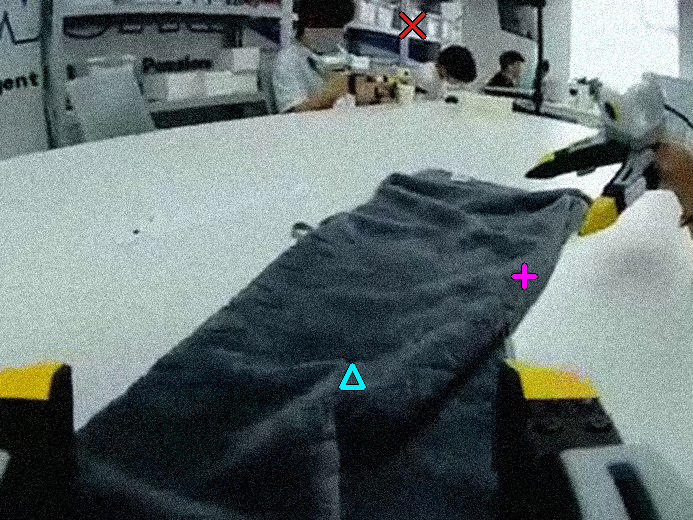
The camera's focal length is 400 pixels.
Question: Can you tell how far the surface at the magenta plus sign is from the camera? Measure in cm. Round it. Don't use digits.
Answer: thirty-three centimetres

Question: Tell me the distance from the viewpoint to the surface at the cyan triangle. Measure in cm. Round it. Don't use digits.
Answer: twenty centimetres

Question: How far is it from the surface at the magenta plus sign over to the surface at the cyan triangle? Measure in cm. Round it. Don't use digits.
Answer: twenty centimetres

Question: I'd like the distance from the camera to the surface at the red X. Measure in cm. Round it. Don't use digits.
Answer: three hundred fifty-five centimetres

